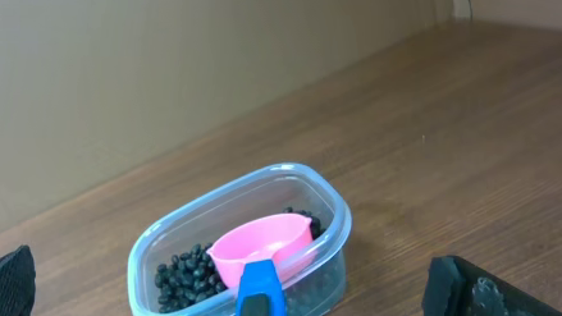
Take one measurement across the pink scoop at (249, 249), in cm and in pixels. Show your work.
True size ≈ 7.2 cm
Endpoints: (216, 267), (310, 218)
Apparent size = sqrt((310 - 216)^2 + (267 - 218)^2) = 106 px
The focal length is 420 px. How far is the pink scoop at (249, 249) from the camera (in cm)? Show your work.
Distance = focal length * true size / apparent size = 420 * 7.2 / 106 = 28.5 cm
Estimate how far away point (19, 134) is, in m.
0.576
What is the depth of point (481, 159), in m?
0.374
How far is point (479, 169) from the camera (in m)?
0.365
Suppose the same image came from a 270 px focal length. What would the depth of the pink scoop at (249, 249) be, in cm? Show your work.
Distance = focal length * true size / apparent size = 270 * 7.2 / 106 = 18.3 cm
